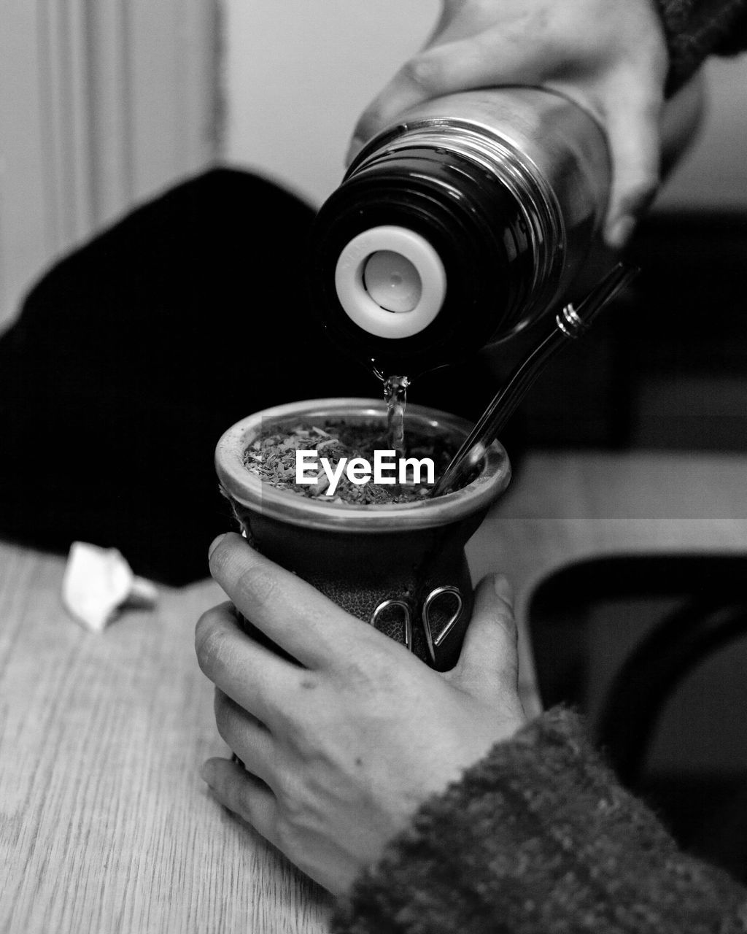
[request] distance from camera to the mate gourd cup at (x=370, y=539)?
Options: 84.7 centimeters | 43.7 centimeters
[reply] 43.7 centimeters
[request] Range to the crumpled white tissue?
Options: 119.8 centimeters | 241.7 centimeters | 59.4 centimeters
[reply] 59.4 centimeters
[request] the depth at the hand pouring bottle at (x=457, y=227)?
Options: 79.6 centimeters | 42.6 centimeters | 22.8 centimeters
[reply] 42.6 centimeters
